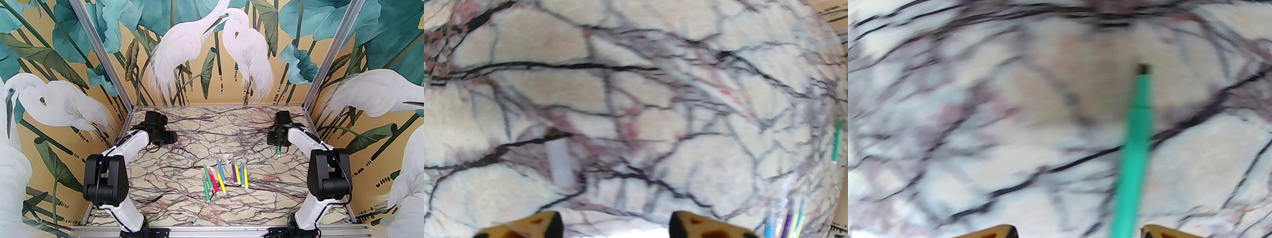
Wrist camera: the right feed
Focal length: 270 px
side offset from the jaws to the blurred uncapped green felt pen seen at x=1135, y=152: Right 2.8 cm
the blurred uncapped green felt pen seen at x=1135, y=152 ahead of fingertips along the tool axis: 5.3 cm
